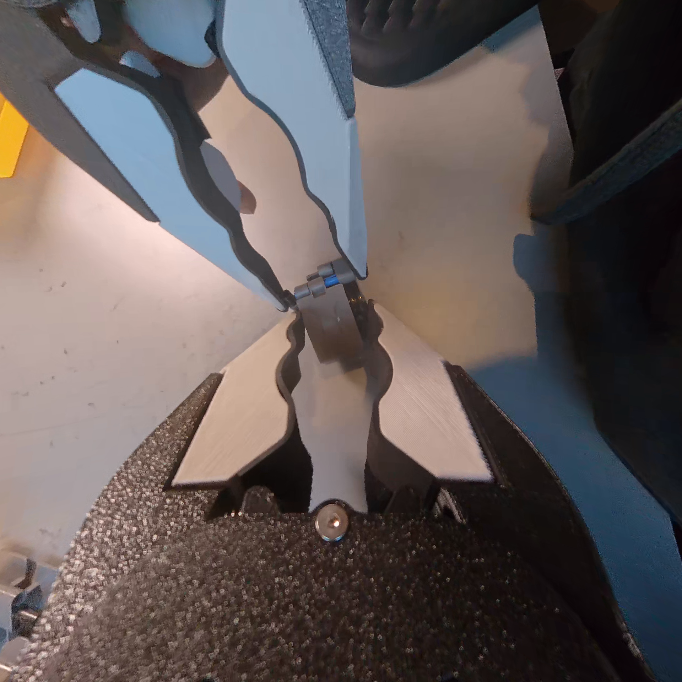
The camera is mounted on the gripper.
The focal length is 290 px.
line length the small metal hinge located at column 330, row 321 to the pale table located at column 111, row 331 (metres): 0.172
the pale table located at column 111, row 331 z-depth (metres): 0.205
the small metal hinge located at column 330, row 321 depth from viewpoint (metres): 0.140
Euclidean distance point column 603, row 413 to point column 494, row 135 (metres): 0.172
point column 83, row 292 minus point column 178, row 168 depth (metres): 0.120
